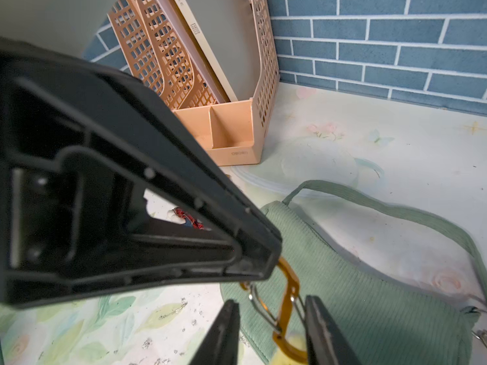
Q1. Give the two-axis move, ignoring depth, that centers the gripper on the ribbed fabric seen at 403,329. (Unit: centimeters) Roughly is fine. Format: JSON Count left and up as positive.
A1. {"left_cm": -14, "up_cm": -14}

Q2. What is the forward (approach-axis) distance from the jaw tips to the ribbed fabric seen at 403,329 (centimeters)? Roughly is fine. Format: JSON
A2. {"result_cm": 8}

